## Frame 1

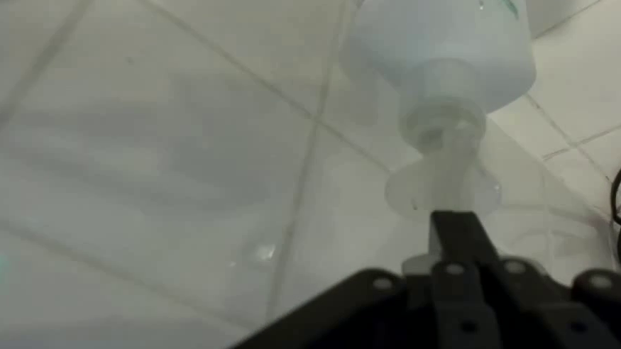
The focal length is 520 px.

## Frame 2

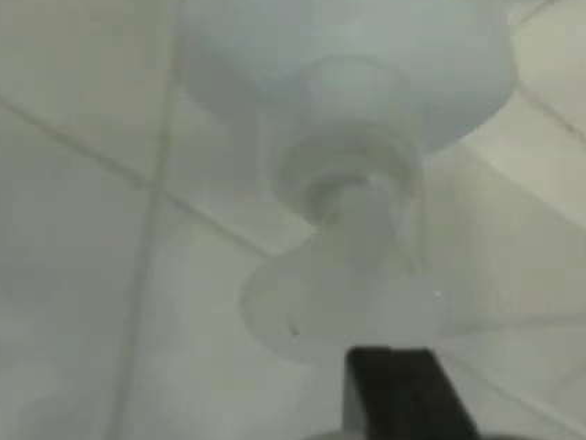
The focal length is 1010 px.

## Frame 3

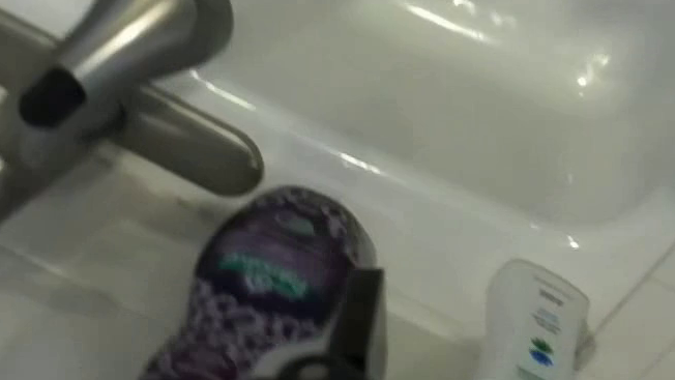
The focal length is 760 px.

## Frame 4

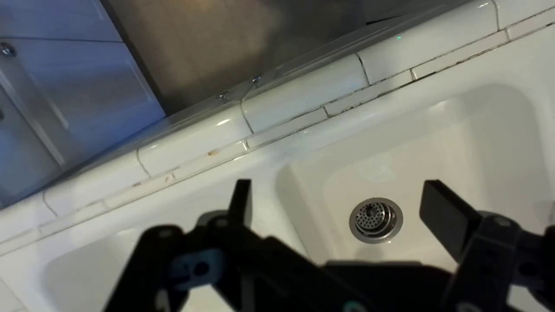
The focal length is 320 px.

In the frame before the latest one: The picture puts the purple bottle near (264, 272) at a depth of 492 mm.
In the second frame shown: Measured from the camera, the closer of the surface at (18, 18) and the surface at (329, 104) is the surface at (329, 104).
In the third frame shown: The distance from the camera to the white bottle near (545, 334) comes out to 495 mm.
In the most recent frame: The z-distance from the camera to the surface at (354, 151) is 624 mm.
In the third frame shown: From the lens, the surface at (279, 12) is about 632 mm away.
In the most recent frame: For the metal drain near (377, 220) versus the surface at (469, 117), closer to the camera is the surface at (469, 117).
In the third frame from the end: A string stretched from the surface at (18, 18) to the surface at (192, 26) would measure 86 mm.
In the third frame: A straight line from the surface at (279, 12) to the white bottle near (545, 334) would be 333 mm long.
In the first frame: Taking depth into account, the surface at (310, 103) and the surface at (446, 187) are 115 mm apart.
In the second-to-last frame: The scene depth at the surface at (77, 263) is 570 mm.
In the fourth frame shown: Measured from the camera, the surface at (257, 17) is 1046 mm away.
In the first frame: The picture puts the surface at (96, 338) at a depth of 171 mm.
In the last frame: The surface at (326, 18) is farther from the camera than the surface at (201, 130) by 649 mm.
